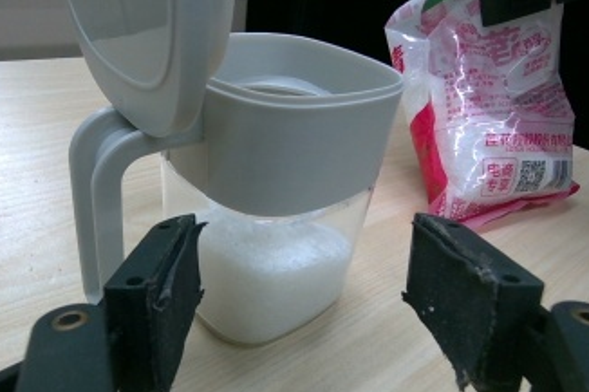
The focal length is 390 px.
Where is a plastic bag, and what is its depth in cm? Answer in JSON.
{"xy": [488, 111], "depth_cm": 26.3}
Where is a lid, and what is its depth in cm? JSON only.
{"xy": [150, 37], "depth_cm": 7.9}
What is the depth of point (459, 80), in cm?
26.4
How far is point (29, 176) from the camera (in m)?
0.246
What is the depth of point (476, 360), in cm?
7.5
